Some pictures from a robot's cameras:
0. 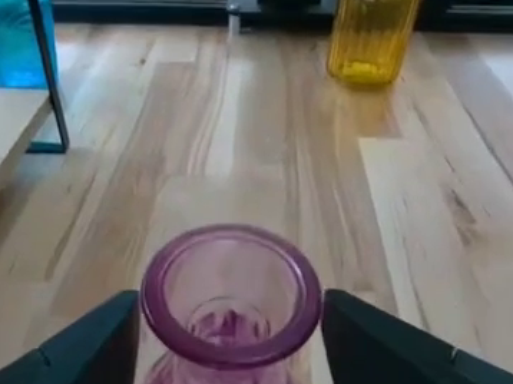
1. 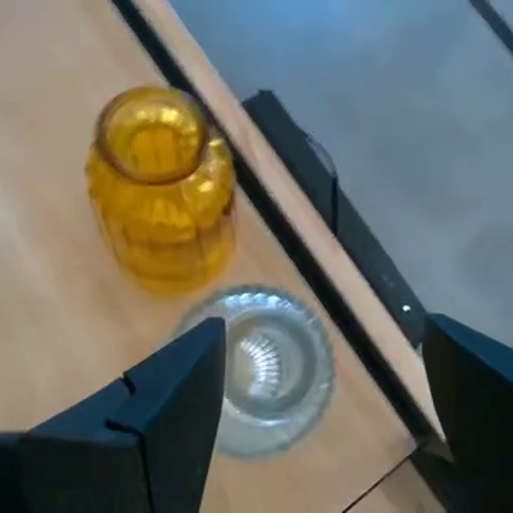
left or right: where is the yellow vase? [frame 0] right
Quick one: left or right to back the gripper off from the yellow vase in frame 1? right
